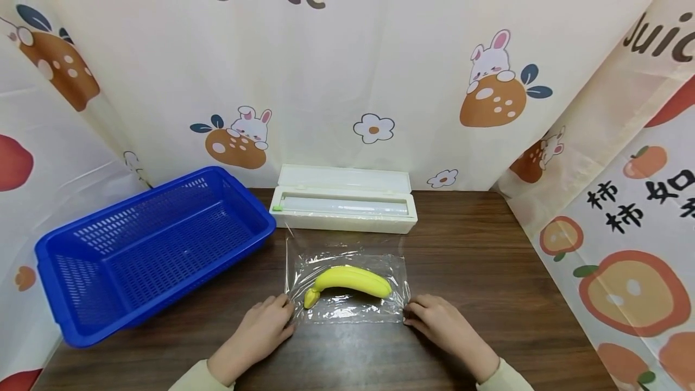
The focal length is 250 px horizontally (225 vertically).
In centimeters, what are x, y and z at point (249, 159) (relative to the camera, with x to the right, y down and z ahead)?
(-22.7, -9.4, 58.7)

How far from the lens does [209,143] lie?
21.69 inches

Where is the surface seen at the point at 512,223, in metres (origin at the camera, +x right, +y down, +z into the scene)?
(0.464, 0.084, 0.707)

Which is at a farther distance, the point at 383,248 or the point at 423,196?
the point at 423,196

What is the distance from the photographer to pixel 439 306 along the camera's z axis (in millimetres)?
448

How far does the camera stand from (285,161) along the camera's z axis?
64.9 cm

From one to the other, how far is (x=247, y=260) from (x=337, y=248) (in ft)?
0.669

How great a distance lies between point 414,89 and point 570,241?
489mm

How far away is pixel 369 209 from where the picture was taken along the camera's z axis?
60.3 centimetres

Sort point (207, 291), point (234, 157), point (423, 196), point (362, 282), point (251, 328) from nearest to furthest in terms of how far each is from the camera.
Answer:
point (251, 328) < point (362, 282) < point (207, 291) < point (234, 157) < point (423, 196)

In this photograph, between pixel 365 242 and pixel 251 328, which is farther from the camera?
pixel 365 242

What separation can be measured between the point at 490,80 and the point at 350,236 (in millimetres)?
461

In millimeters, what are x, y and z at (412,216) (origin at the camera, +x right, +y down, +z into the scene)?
(153, 55, 597)

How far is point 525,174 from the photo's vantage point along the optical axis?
69.3 centimetres

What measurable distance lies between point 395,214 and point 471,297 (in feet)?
0.840

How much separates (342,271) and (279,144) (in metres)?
0.344

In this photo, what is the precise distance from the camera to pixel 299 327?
0.484 m

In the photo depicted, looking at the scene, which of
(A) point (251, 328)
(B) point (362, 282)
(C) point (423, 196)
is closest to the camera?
(A) point (251, 328)

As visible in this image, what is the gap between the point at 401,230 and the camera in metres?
0.604

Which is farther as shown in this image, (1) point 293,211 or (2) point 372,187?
(2) point 372,187

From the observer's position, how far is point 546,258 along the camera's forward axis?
61.1 cm

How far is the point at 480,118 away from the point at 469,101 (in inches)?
1.95

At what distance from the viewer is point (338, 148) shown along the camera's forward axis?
0.604 meters
